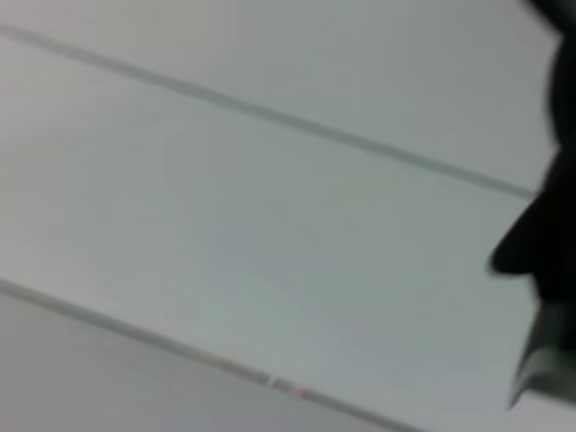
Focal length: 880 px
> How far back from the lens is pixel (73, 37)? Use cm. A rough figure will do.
approx. 69 cm
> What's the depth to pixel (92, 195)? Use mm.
approx. 820 mm
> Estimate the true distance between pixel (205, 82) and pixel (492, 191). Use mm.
approx. 230 mm
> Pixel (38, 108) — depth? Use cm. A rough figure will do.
approx. 76 cm
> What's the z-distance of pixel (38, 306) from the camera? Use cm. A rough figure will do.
approx. 100 cm
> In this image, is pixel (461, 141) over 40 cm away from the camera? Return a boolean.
true
